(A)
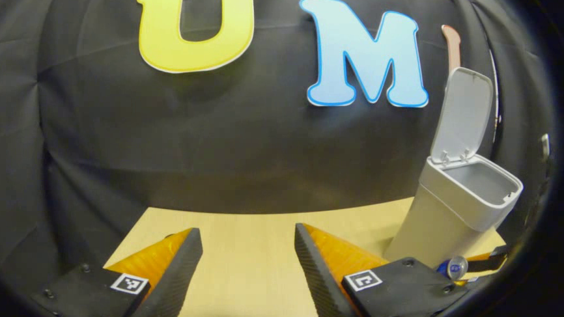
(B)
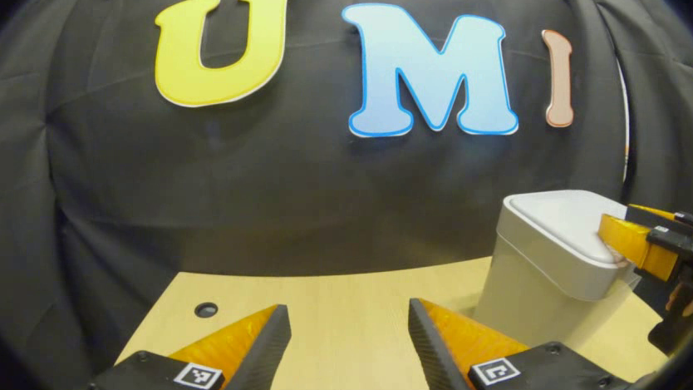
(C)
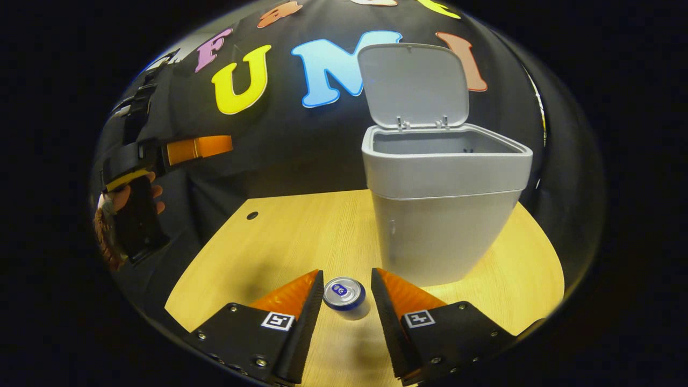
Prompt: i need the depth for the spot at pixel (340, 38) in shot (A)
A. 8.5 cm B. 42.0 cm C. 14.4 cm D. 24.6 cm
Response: B

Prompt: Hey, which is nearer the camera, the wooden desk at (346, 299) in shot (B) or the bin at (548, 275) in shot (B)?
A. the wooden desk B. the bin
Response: B

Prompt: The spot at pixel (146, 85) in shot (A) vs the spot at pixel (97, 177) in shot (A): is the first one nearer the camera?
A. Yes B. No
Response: A

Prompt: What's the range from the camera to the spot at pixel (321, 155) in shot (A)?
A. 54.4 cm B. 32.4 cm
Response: A

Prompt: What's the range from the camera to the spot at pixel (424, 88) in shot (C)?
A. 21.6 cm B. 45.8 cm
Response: A

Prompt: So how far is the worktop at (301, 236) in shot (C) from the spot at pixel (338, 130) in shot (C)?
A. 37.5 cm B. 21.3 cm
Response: A

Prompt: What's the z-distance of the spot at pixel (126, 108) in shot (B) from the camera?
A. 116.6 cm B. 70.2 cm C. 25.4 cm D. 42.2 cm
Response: D

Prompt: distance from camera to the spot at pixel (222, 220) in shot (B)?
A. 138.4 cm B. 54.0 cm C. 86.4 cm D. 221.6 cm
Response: B

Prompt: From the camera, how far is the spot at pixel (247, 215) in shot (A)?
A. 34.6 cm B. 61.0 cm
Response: B

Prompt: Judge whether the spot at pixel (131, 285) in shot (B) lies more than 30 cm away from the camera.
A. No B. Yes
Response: B

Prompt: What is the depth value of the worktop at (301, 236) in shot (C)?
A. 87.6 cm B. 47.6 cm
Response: B

